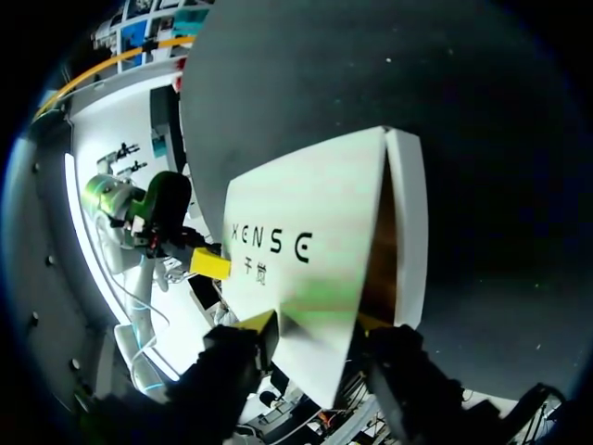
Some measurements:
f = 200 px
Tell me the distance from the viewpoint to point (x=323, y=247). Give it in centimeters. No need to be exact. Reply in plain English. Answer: Approximately 9 centimetres.
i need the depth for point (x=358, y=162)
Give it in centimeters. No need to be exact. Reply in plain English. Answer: 8 centimetres, roughly.
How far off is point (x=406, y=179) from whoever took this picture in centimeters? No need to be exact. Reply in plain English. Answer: Roughly 7 centimetres.
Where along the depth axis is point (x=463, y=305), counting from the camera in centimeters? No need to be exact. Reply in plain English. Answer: 10 centimetres.
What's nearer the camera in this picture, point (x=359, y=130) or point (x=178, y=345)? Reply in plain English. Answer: Point (x=359, y=130) sits closer.
